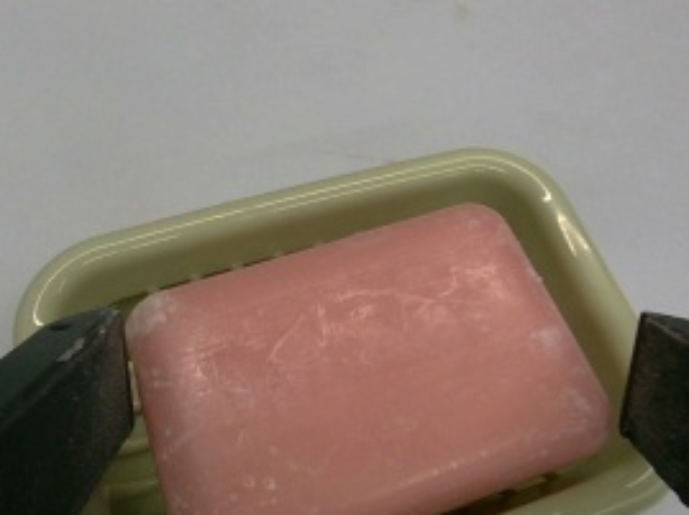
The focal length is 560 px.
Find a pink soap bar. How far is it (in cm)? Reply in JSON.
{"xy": [370, 385], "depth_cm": 9.2}
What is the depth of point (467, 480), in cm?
8.9
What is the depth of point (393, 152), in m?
0.170
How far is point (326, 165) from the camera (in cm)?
16.7
